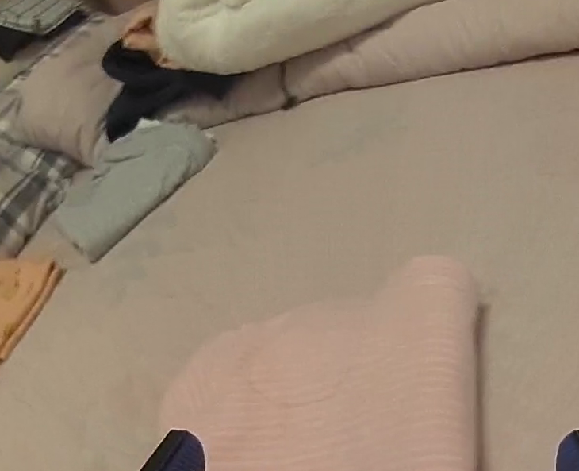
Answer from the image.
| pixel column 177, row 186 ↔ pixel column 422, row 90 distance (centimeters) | 33.5 |
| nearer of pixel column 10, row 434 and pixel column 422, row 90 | pixel column 10, row 434 |
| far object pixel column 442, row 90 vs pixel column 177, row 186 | pixel column 177, row 186 |
